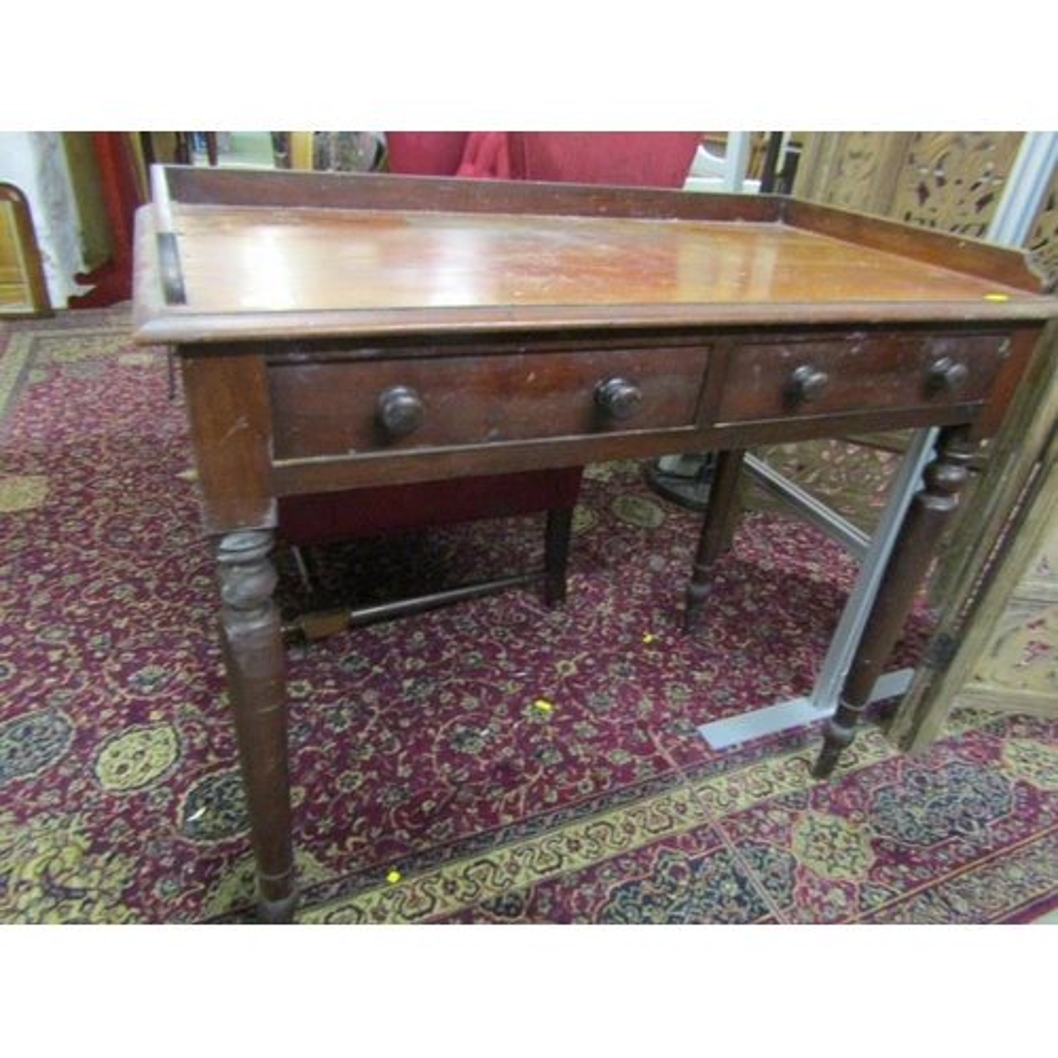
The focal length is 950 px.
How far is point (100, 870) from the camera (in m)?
1.33
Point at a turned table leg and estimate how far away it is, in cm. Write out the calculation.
Pixel: (259, 709)
Opposite edges: (242, 532), (280, 921)
Size in pixels = √((280 - 242)² + (921 - 532)²) = 391 px
Actual size ≈ 43.0 cm
Distance from the camera = focal length · actual size / size in pixels = 950 · 43.0 / 391 = 104.5 cm
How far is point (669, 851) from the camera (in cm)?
142.9
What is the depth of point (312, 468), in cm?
96.7
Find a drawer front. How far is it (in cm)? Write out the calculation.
Pixel: (477, 398)
Opposite edges: (274, 411), (701, 386)
Size in pixels = √((701 - 274)² + (411 - 386)²) = 428 px
Actual size ≈ 45.0 cm
Distance from the camera = focal length · actual size / size in pixels = 950 · 45.0 / 428 = 99.9 cm
